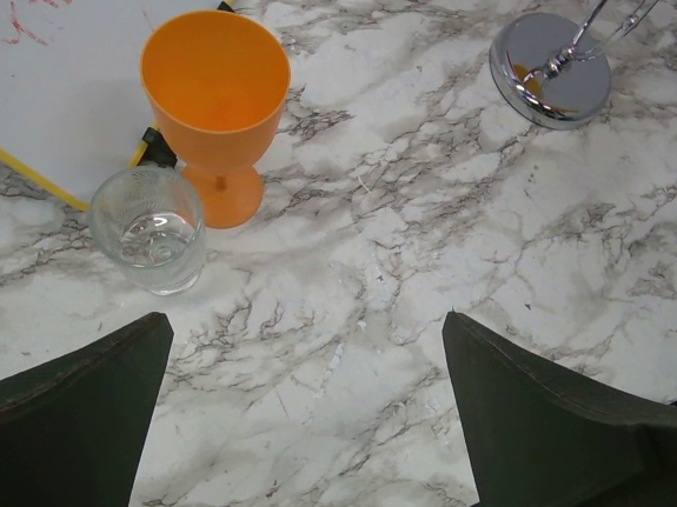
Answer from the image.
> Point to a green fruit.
I don't see any green fruit in this image.
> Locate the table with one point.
(307, 329)
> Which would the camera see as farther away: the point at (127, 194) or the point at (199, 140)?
The point at (127, 194) is deeper.
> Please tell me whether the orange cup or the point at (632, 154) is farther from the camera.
Probably the point at (632, 154).
